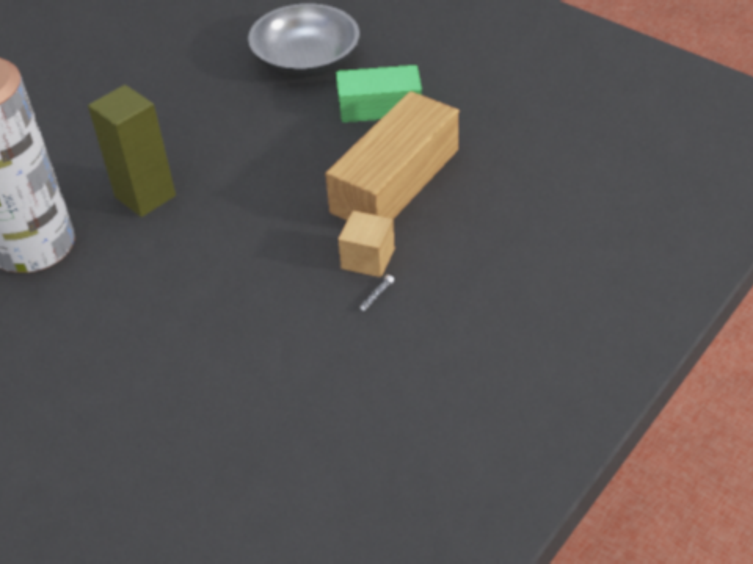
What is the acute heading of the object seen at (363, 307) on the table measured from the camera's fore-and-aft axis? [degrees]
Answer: 38
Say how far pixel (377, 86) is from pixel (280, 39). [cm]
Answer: 12
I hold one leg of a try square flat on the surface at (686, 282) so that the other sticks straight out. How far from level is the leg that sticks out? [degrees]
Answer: 90
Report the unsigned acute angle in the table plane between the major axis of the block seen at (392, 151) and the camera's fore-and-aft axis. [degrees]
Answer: 37
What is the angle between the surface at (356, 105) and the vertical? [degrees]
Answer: 0
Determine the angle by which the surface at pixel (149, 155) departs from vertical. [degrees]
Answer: 0
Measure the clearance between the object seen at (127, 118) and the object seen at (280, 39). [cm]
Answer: 12
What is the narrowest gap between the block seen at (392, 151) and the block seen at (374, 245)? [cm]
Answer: 1
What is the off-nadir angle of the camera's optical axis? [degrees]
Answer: 43
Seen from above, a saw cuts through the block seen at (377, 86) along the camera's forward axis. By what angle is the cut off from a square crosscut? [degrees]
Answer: 5
